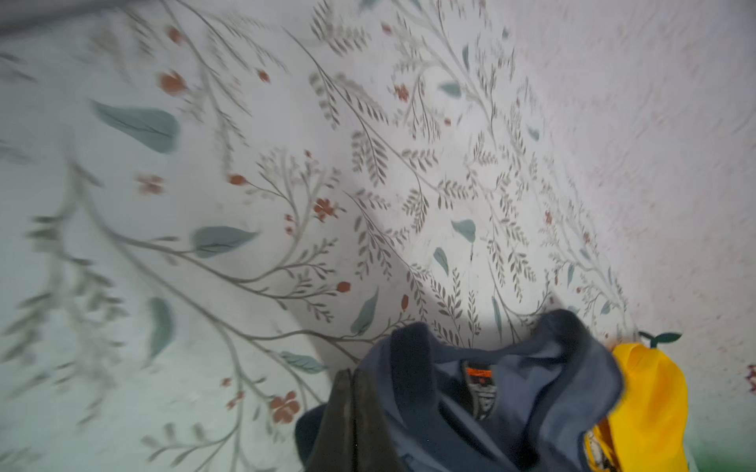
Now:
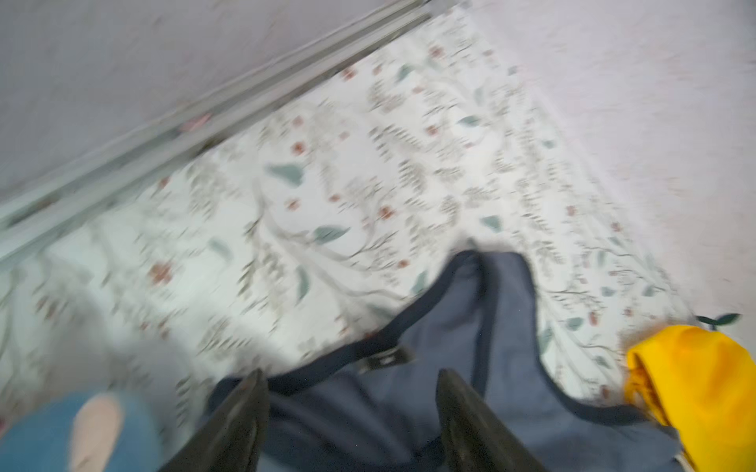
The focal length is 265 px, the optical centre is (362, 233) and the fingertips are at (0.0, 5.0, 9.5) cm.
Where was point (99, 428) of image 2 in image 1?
out of view
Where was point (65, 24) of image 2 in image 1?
out of view
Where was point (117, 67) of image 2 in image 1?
out of view
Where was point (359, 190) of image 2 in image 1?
[284, 170]
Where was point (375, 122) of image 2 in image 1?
[318, 65]
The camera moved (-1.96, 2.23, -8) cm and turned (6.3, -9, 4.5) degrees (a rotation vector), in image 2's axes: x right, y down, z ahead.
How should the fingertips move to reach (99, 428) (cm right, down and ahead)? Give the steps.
Same point in image 1: out of view, so can't triangulate
Depth by eye ≈ 11.0 cm
Right of the camera ≈ -10.9 cm
Down from the camera ≈ 7.6 cm
Offset = (right, down, depth) − fingertips = (-10.9, 7.6, 11.0) − (0.0, 5.0, 9.5) = (-10.9, 2.6, 1.5) cm
Would the fingertips close on that exact spot? no
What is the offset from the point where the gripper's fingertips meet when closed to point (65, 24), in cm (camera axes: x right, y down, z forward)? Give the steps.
Same point in image 1: out of view, so can't triangulate
Depth by eye ≈ 15.2 cm
Right of the camera ≈ -17.1 cm
Down from the camera ≈ -11.4 cm
Offset = (right, down, depth) − fingertips = (-17.1, -11.4, 15.2) − (0.0, 5.0, 9.5) = (-17.1, -16.4, 5.7) cm
Would the fingertips close on that exact spot? no
